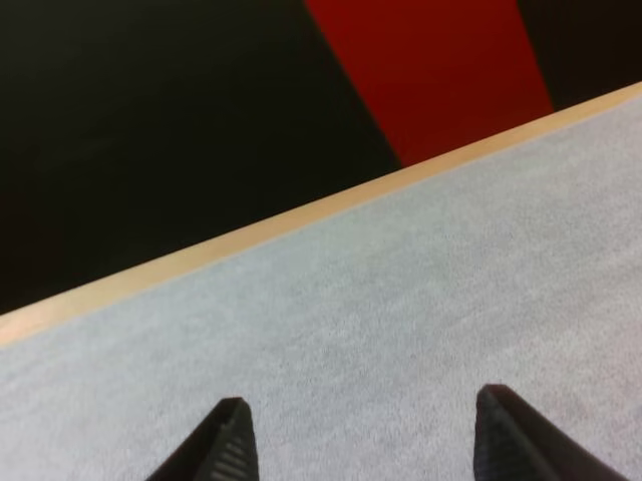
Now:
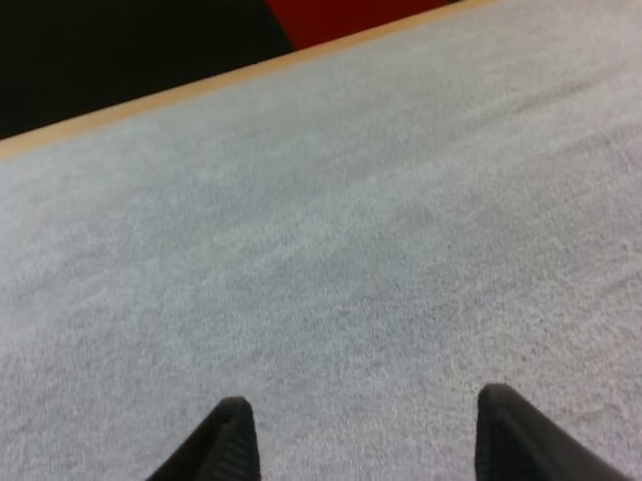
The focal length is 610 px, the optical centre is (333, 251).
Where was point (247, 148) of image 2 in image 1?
[367, 299]
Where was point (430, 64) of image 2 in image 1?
[551, 194]
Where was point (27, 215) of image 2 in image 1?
[151, 378]
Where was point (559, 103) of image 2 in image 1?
out of view
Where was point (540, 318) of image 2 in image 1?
out of view
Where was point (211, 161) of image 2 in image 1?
[331, 315]
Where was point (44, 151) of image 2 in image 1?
[160, 294]
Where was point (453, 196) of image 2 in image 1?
[604, 381]
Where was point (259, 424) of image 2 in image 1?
out of view
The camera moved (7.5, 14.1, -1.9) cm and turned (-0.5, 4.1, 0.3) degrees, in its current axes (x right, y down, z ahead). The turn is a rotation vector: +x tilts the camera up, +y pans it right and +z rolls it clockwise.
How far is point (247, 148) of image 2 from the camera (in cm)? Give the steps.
Match in image 1: (367, 299)
Lens distortion: small
Without the rotation = (367, 299) rotated by (0.5, -4.1, -0.3) degrees = (324, 294)
Parallax in y = 294 − 148 = 146 px
Pixels from centre = 294 − 251 = 43 px
Depth = (focal length × move down − pixels from centre × move ahead) / parallax = (610 × 14.1 − 43 × (-1.9)) / 146 = (8601 − (-81.7)) / 146 = 8682.7 / 146 = 59.5 cm
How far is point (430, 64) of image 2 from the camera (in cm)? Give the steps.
Match in image 1: (551, 194)
Lens distortion: small
Without the rotation = (551, 194) rotated by (0.5, -4.1, -0.3) degrees = (503, 189)
Parallax in y = 189 − 64 = 125 px
Pixels from centre = 189 − 251 = -62 px
Depth = (focal length × move down − pixels from centre × move ahead) / parallax = (610 × 14.1 − (-62) × (-1.9)) / 125 = (8601 − 117.8) / 125 = 8483.2 / 125 = 67.9 cm
